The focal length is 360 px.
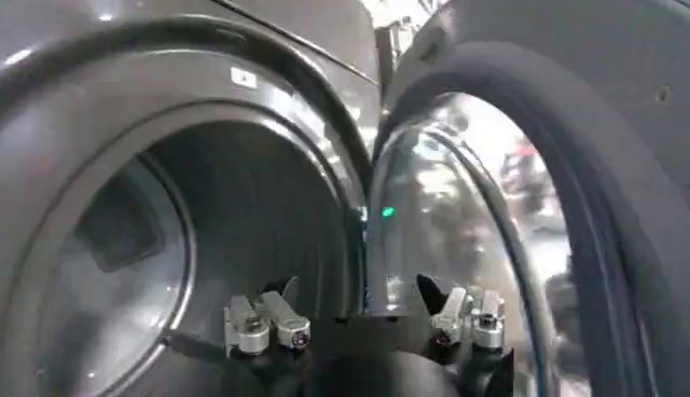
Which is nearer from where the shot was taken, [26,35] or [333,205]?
[26,35]

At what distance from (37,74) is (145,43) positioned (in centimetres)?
8.0

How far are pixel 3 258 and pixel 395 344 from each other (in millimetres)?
234

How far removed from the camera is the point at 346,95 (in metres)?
0.56

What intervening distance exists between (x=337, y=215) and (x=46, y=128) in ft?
1.16

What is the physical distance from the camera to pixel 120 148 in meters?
0.27

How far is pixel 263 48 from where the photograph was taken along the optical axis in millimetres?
388

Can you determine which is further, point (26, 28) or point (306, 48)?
point (306, 48)

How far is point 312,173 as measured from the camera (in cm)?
47.9

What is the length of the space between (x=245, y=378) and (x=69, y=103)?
230 millimetres

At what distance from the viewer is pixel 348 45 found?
56.9 cm

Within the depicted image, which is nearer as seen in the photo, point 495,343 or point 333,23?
point 495,343

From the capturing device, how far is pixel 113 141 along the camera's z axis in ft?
0.87

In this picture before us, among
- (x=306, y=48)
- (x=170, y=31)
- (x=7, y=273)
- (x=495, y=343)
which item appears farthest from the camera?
(x=306, y=48)

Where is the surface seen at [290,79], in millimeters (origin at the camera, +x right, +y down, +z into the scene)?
(-68, -151, 434)

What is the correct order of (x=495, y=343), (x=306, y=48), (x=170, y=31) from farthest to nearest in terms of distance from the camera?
(x=306, y=48) → (x=170, y=31) → (x=495, y=343)

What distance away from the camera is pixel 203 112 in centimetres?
33.6

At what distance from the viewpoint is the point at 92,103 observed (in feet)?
0.82

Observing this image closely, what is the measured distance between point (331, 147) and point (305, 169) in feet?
0.18

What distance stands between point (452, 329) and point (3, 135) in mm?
269

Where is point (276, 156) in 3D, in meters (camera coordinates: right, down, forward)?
(-0.085, -0.056, 0.436)

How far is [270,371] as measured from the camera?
12.2cm

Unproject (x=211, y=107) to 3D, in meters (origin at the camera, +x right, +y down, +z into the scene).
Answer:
(-0.130, -0.093, 0.343)
